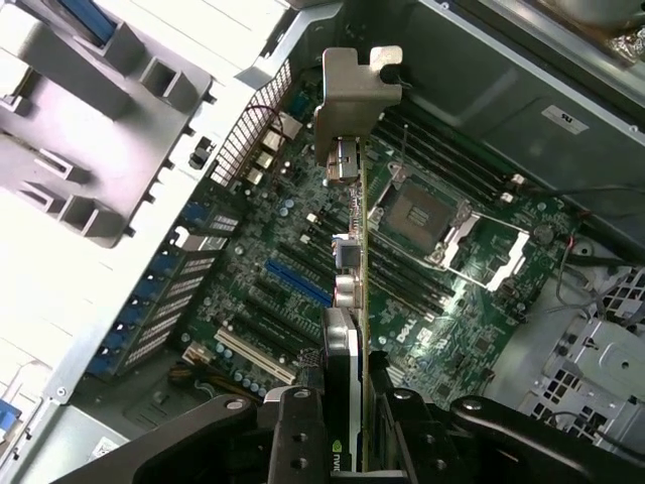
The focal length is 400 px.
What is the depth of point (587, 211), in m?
0.38
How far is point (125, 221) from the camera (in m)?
0.40
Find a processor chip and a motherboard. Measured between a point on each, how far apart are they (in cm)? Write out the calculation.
Processor chip: at (419, 216), depth ~ 38.5 cm
Motherboard: at (467, 249), depth ~ 38.7 cm
Gap across the image ~ 5.7 cm
Depth gap = 38.7 - 38.5 = 0.2 cm
Distance = sqrt(gap across the image**2 + depth gap**2) = sqrt(5.7**2 + 0.2**2) = 5.7 cm
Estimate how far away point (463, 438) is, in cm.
9.7
